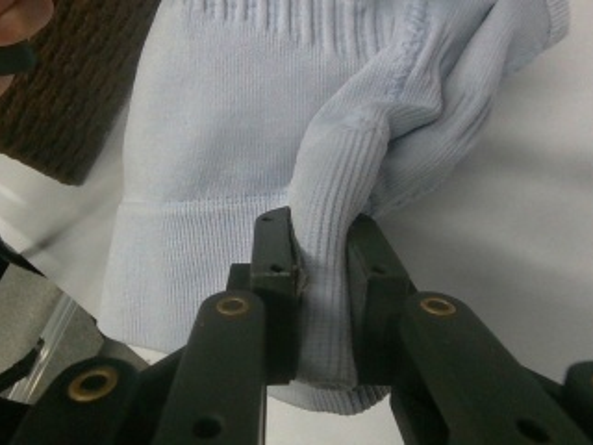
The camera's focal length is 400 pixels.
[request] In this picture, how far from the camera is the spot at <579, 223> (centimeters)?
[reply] Looks like 16.1 cm.
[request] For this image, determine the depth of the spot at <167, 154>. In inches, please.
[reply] About 5.1 in from the camera.
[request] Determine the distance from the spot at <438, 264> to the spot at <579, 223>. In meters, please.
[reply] 0.054 m or so.
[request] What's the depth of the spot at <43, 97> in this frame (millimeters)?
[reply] The camera is 290 mm from the spot at <43, 97>.
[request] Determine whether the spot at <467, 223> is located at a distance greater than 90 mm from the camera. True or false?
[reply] true
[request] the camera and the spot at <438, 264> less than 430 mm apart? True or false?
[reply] true
